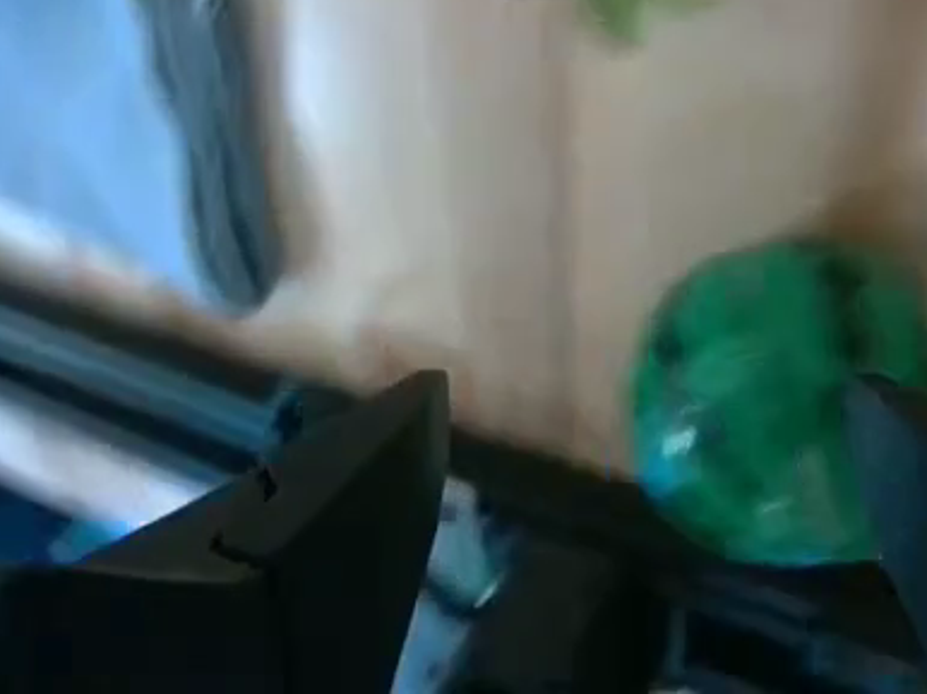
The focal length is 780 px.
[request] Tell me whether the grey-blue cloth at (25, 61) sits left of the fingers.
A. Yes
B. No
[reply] A. Yes
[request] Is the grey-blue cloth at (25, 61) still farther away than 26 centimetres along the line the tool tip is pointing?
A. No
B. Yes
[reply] A. No
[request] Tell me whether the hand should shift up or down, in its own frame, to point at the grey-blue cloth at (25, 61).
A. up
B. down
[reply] A. up
